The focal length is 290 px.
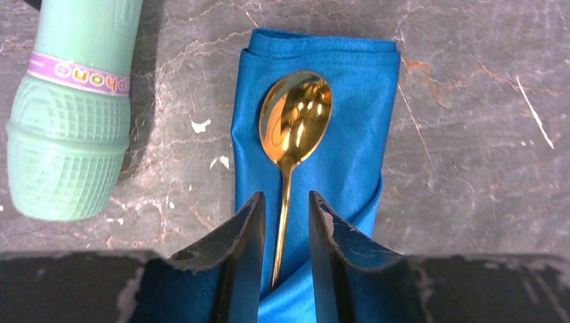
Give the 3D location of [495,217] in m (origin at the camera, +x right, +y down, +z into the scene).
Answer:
(0.162, 0.043, 0.227)

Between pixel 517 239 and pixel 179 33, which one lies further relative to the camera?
pixel 517 239

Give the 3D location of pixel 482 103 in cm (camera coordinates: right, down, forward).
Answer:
(13.1, -4.0, 19.5)

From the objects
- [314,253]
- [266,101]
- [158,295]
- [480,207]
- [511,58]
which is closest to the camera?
[158,295]

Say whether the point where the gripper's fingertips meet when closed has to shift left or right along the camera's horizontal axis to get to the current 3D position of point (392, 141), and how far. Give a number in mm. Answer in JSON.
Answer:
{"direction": "right", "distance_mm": 70}

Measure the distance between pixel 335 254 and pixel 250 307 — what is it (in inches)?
1.39

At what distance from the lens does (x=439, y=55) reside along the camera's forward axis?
180 mm

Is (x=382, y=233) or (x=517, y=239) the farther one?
(x=517, y=239)

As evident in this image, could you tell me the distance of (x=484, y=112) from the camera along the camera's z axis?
0.197 m

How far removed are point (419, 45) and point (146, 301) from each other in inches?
7.57

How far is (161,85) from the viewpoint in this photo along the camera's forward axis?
15.6 centimetres

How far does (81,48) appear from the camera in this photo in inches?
4.48

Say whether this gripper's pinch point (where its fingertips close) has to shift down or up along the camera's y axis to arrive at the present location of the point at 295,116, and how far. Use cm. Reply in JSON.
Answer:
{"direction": "up", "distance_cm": 4.2}

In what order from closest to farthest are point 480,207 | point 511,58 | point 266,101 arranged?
point 266,101
point 511,58
point 480,207

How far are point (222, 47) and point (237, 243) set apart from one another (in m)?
0.115

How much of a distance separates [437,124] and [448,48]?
0.047 m

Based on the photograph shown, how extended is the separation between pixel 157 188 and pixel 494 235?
25.5 cm

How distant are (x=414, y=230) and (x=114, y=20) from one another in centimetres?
22.0

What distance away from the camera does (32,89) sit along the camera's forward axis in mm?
113

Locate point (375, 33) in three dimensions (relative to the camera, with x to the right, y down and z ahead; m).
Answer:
(0.050, -0.075, 0.169)

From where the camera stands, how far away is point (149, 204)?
174mm

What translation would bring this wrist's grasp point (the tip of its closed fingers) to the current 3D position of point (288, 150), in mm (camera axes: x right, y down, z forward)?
(1, -25, 5)

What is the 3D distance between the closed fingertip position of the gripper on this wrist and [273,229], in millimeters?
34

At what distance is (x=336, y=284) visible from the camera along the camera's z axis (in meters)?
0.060

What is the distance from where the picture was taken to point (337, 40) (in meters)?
0.145

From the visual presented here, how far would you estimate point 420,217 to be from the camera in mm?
213

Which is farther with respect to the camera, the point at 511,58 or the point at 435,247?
the point at 435,247
